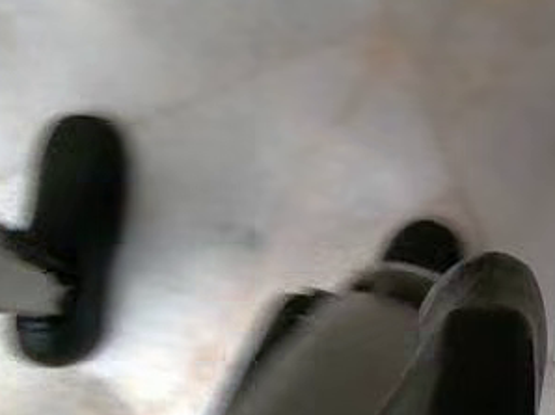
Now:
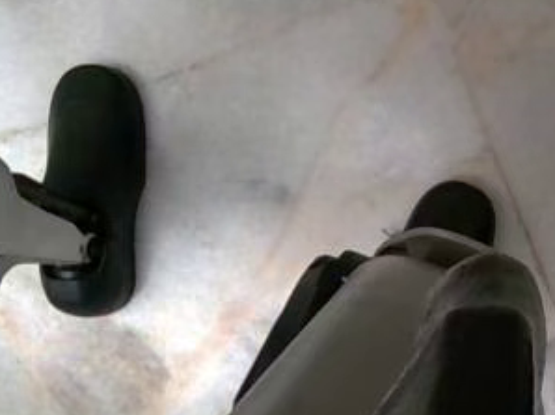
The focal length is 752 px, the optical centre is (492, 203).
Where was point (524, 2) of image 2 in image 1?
[488, 44]
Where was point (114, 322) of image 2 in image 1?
[83, 373]
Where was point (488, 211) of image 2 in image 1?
[457, 249]
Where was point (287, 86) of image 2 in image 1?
[255, 130]
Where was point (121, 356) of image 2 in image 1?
[90, 406]
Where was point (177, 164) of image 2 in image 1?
[145, 210]
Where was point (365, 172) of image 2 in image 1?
[335, 213]
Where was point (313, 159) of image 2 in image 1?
[282, 201]
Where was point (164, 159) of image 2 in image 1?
[132, 204]
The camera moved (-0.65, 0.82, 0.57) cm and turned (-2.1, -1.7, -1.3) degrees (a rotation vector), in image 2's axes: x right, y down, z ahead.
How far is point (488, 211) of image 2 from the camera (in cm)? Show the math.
Same point in image 1: (457, 249)
Lens distortion: small
Corrected for the turn = (457, 249) rotated by (2.1, 1.7, 1.3) degrees = (479, 221)
Parallax in y = 221 - 211 = 10 px
Pixels from centre = 221 - 203 = 18 px
Depth = (focal length * move down - pixels from centre * move ahead) / parallax = (752 * 0.82 - 18 * 0.57) / 10 = (616.64 - 10.26) / 10 = 606.38 / 10 = 60.6 cm
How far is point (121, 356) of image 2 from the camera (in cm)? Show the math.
Same point in image 1: (90, 406)
Lens distortion: small
Corrected for the turn = (90, 406) rotated by (2.1, 1.7, 1.3) degrees = (118, 365)
Parallax in y = 365 - 356 = 9 px, too small to triangulate
Estimated depth ≈ 62.6 cm
